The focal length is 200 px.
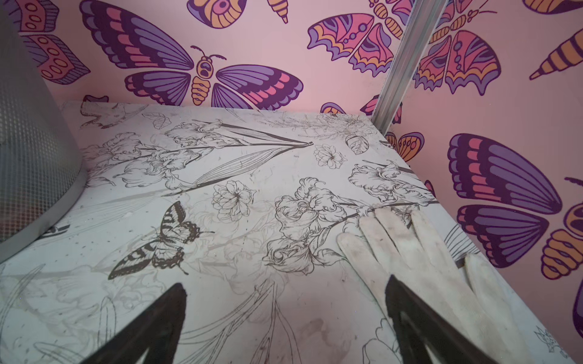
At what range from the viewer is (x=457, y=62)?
0.323 m

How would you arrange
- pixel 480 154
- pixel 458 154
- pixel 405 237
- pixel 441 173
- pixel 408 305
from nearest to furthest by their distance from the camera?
pixel 408 305 < pixel 405 237 < pixel 480 154 < pixel 458 154 < pixel 441 173

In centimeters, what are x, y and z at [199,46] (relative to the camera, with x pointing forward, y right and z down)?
(36.8, -15.4, -22.1)

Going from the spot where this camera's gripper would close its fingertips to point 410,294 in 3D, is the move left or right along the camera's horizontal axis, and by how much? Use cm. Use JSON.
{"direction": "right", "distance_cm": 4.8}

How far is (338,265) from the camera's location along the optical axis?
0.214 m

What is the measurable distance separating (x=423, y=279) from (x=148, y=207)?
1.003 ft

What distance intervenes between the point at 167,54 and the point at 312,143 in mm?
302

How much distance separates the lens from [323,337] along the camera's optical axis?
16.8cm

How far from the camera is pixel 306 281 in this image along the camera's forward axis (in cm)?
19.9

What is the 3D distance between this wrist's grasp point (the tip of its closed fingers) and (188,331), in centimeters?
11.8

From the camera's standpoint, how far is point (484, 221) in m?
0.287

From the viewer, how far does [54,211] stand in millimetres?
206

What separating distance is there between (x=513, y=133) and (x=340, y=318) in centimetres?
29.7

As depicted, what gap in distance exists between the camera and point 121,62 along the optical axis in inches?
14.46

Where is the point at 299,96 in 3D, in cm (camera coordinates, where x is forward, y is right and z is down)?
(44.2, 2.8, -16.6)

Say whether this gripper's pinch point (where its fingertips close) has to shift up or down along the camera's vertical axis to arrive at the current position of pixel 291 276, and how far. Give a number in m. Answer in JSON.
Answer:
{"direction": "down", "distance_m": 0.039}

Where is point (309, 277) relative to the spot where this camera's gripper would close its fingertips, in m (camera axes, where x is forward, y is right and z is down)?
(0.106, 0.022, 0.040)

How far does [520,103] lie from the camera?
0.248 metres

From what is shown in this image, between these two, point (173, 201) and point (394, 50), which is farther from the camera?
point (394, 50)

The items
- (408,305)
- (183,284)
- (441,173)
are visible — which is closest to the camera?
(408,305)

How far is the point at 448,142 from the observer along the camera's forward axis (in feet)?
1.110

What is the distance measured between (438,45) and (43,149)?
553 mm

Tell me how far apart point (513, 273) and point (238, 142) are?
0.412 meters

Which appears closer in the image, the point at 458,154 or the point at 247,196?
the point at 247,196

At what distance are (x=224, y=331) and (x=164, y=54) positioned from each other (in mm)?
418

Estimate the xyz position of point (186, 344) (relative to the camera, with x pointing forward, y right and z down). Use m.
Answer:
(0.155, -0.075, 0.117)

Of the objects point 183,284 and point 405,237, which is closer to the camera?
point 183,284
